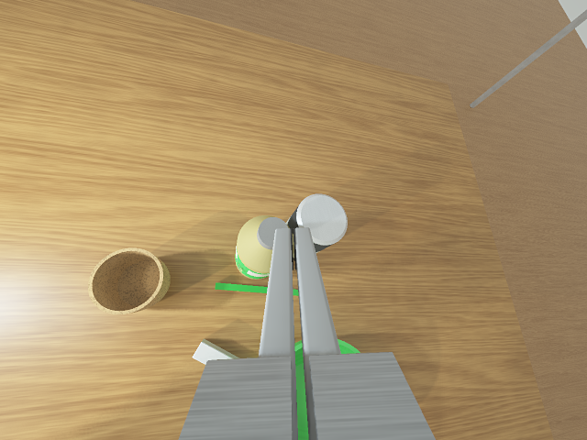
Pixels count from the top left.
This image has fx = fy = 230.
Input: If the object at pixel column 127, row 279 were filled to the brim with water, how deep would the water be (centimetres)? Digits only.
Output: 5.2
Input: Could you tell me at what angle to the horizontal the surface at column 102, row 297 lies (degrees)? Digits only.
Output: 88
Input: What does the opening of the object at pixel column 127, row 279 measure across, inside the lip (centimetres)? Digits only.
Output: 6.6
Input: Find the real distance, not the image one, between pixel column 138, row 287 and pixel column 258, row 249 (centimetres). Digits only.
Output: 19.0
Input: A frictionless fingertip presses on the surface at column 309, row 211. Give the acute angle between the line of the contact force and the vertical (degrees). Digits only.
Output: 0
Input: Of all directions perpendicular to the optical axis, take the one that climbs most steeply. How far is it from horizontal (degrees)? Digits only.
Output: 24
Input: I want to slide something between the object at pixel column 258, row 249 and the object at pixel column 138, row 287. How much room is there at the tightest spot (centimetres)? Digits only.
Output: 8.5
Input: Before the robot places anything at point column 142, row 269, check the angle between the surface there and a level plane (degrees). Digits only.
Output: 0
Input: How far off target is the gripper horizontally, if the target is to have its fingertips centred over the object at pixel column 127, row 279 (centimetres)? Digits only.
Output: 15.0
